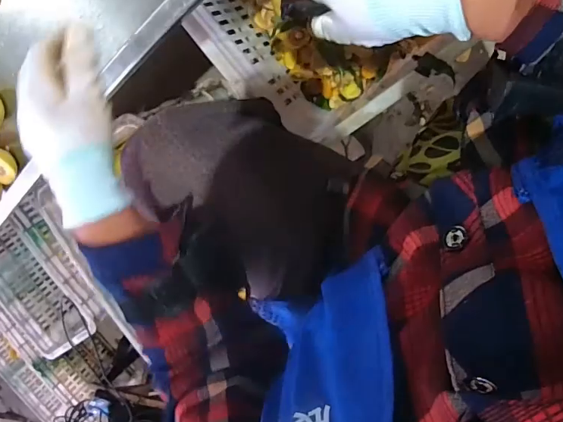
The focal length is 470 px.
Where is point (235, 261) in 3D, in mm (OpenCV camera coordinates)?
(-39, 44, 395)

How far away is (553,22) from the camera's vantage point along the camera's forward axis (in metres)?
0.182

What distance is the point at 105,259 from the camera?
333 millimetres

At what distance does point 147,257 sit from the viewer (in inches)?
13.19

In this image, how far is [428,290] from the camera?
0.232 metres

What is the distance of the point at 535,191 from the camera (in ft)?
0.653

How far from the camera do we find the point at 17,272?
3.755 feet

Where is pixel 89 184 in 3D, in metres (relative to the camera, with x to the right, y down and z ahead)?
(-0.136, -0.016, 0.311)

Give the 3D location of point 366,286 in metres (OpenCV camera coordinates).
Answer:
(0.048, 0.044, 0.261)

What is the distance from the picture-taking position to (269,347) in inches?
14.12

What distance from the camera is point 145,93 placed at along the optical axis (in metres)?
0.931

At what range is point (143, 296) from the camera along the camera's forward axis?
345 millimetres

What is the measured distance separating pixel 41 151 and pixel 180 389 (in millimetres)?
209
